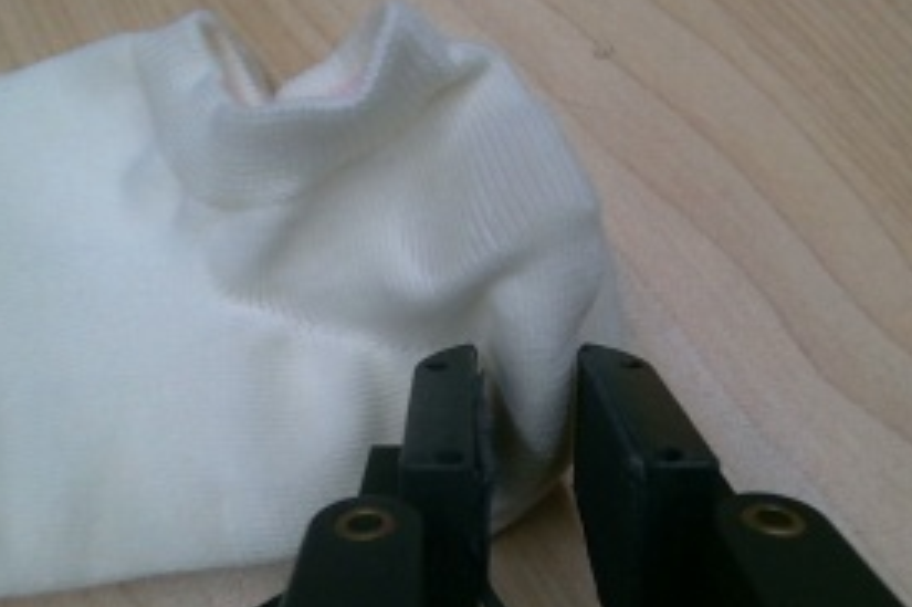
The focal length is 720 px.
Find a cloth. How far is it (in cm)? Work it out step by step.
Pixel: (130, 263)
Opposite edges: (135, 36), (206, 565)
Apparent size = sqrt((206 - 135)**2 + (565 - 36)**2) = 534 px
Real size ~ 7.1 cm
Depth = focal length * real size / apparent size = 720 * 7.1 / 534 = 9.6 cm
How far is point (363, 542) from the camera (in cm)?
6.3
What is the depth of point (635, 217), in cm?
12.9
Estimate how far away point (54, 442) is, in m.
0.089
